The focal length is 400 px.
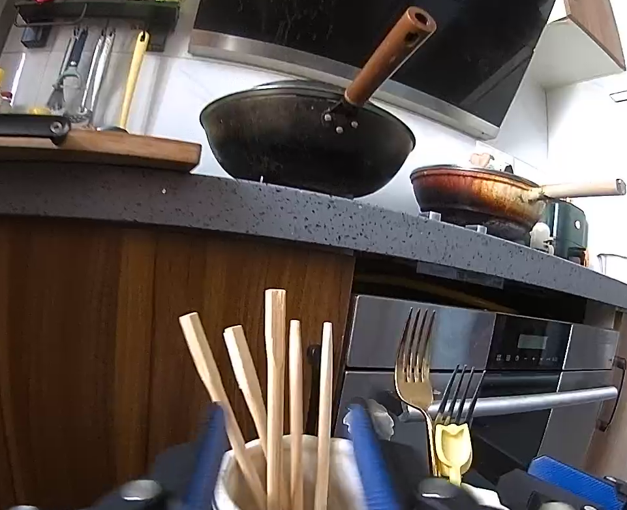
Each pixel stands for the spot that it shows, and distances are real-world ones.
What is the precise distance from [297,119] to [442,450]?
452 millimetres

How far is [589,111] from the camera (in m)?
1.102

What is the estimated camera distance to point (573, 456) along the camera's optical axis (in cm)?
57.3

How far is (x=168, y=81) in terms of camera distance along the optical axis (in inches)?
33.38

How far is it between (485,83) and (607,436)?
0.948 meters

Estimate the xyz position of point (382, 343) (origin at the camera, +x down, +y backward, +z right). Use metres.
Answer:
(0.090, -0.405, 0.072)

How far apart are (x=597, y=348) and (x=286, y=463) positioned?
67.3 cm

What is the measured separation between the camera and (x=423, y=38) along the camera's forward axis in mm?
345

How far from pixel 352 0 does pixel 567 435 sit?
1015mm

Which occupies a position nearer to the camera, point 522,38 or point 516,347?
point 516,347

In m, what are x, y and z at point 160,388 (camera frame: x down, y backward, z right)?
(0.117, -0.326, -0.137)

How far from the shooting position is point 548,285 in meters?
0.460

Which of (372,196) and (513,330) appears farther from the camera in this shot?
(372,196)

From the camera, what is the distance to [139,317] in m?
0.319

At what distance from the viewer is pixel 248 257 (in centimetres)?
35.2

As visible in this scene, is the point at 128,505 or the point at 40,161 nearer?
the point at 128,505

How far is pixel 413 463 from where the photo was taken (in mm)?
94
